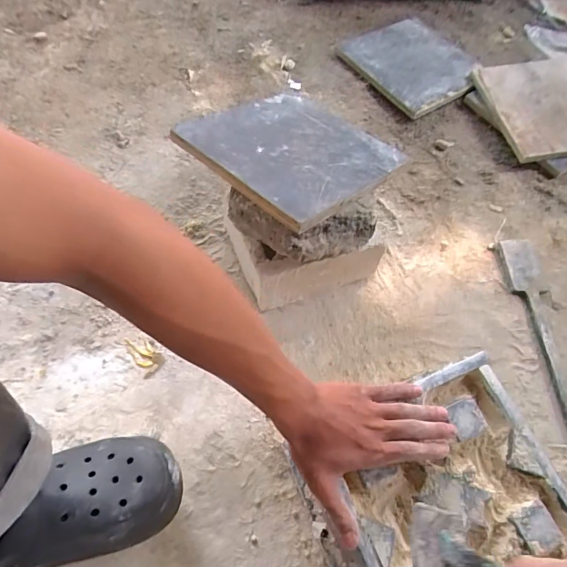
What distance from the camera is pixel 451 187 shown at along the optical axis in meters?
0.79

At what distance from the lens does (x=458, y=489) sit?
42.3 centimetres

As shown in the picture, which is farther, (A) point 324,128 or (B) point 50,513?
(A) point 324,128

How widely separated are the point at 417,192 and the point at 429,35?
1.569ft

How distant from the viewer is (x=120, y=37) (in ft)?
2.93

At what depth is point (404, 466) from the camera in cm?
43.9

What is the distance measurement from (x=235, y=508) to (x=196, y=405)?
0.13 metres

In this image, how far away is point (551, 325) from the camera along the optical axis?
663 mm

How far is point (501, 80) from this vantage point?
2.885 feet

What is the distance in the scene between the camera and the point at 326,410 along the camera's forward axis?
0.41 meters

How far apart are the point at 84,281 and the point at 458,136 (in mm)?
838

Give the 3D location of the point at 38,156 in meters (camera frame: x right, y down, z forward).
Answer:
(-0.120, -0.062, 0.204)

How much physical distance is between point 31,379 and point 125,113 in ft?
1.67

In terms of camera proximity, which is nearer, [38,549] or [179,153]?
[38,549]

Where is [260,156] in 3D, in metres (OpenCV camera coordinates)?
(-0.031, -0.170, 0.556)

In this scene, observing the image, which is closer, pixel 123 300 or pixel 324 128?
pixel 123 300

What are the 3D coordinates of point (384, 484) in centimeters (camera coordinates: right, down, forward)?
(10.5, 20.7, 43.0)

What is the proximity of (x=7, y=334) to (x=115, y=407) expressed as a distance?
19.6 cm

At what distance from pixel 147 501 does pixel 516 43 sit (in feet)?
4.20

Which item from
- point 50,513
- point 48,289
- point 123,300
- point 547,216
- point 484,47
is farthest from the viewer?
point 484,47

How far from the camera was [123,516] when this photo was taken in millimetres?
418

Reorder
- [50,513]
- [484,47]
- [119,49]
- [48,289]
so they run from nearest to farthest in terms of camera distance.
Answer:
[50,513] → [48,289] → [119,49] → [484,47]

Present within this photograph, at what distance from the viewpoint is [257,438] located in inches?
21.54
